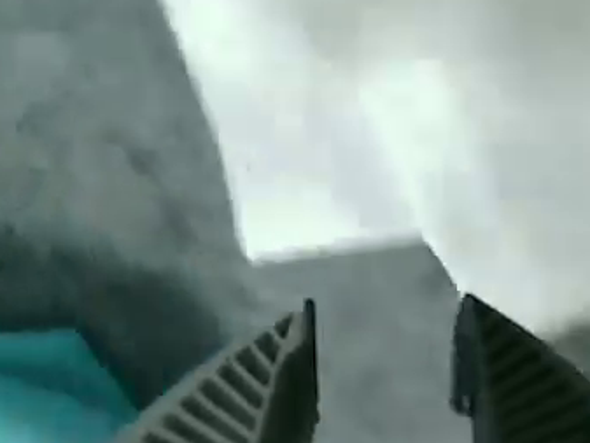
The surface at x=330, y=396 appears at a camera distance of 20.7 cm.
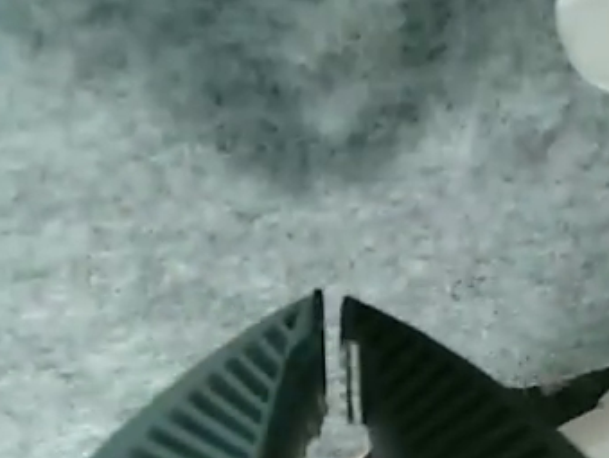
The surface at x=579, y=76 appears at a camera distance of 12.6 cm.
